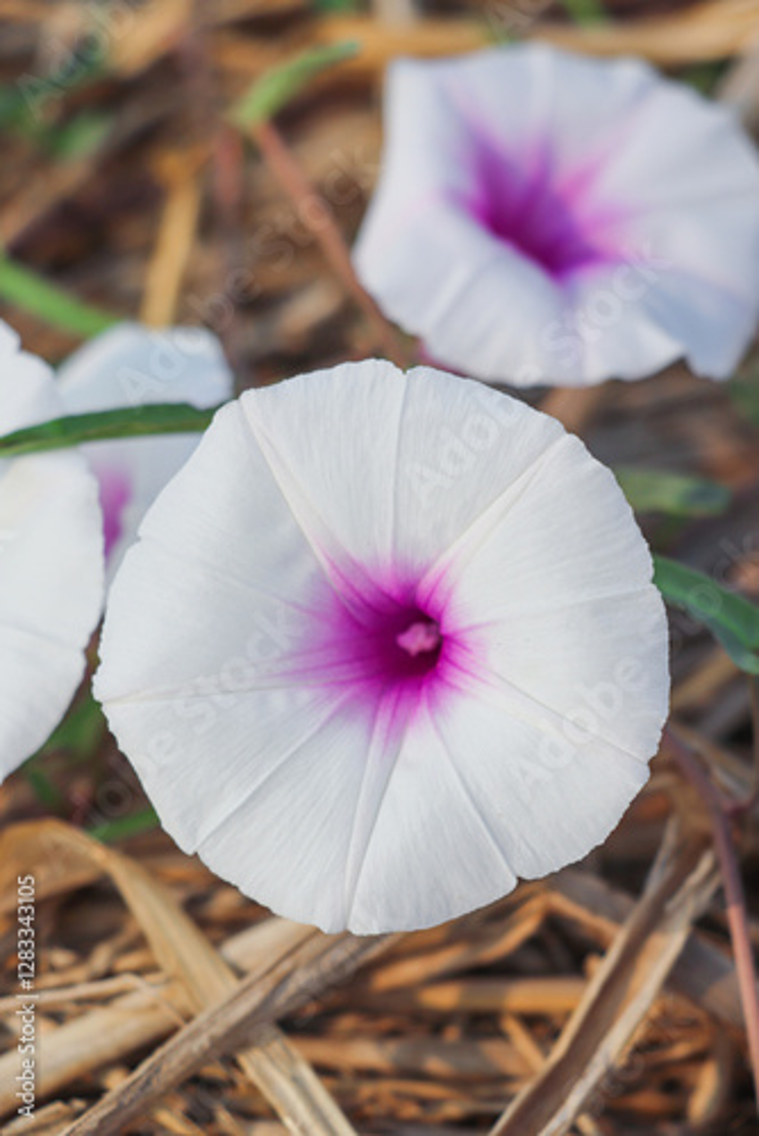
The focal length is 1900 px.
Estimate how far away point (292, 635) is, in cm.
22.4
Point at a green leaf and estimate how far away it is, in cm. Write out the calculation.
Pixel: (287, 82)
Opposite edges: (232, 121), (351, 42)
Size in pixels = √((351 − 232)² + (121 − 42)²) = 143 px
Actual size ≈ 2.3 cm
Depth = focal length × actual size ÷ size in pixels = 1900 × 2.3 ÷ 143 = 30.6 cm
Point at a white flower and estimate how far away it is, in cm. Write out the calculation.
Pixel: (387, 648)
Opposite edges: (146, 784), (628, 507)
Size in pixels = √((628 − 146)² + (784 − 507)²) = 556 px
Actual size ≈ 6.4 cm
Depth = focal length × actual size ÷ size in pixels = 1900 × 6.4 ÷ 556 = 21.9 cm
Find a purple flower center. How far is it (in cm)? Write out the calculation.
Pixel: (380, 641)
Opposite edges: (310, 637), (466, 650)
Size in pixels = √((466 − 310)² + (650 − 637)²) = 157 px
Actual size ≈ 1.9 cm
Depth = focal length × actual size ÷ size in pixels = 1900 × 1.9 ÷ 157 = 23.0 cm
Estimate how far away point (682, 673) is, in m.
0.300
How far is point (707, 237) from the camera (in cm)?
27.8
